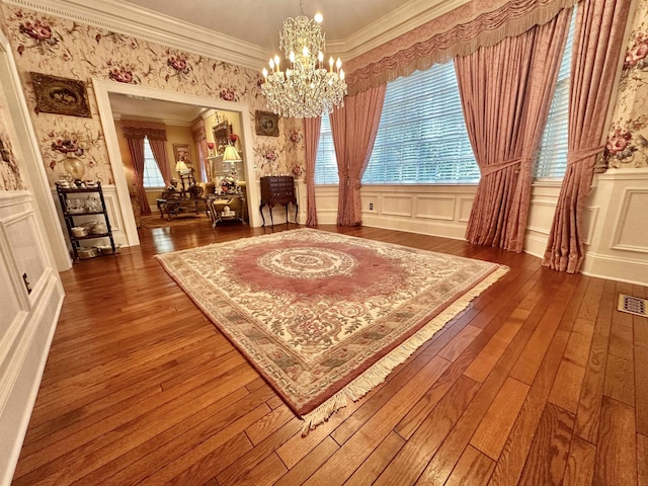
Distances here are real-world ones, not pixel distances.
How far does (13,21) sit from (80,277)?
289cm

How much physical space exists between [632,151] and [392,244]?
2118 millimetres

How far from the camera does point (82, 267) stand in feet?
9.18

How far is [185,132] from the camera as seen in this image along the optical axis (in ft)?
27.3

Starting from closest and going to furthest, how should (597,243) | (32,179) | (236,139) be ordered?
(597,243)
(32,179)
(236,139)

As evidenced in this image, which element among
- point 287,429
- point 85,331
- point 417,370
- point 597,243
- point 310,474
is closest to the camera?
point 310,474

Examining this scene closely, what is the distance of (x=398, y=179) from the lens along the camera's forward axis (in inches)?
160

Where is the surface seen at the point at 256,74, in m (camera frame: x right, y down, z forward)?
(-1.19, -2.98, 4.48)

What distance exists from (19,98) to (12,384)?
300 cm

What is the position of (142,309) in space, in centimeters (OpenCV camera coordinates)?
(-131, 48, 183)

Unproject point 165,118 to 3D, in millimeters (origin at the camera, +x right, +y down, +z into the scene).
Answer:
(-4851, -3797, 7770)

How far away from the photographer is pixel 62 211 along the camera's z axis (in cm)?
310

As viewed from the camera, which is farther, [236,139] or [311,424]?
[236,139]

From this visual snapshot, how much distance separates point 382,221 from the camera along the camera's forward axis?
436 centimetres

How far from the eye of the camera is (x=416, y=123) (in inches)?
145

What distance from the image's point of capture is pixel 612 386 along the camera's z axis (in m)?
1.09

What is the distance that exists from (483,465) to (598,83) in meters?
2.89

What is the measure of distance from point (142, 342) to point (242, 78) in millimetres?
4475

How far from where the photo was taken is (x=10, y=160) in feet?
6.24

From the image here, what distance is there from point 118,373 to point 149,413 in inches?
14.8

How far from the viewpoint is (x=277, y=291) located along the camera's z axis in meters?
2.04

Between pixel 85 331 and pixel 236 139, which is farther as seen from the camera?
pixel 236 139

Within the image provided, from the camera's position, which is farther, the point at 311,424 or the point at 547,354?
the point at 547,354
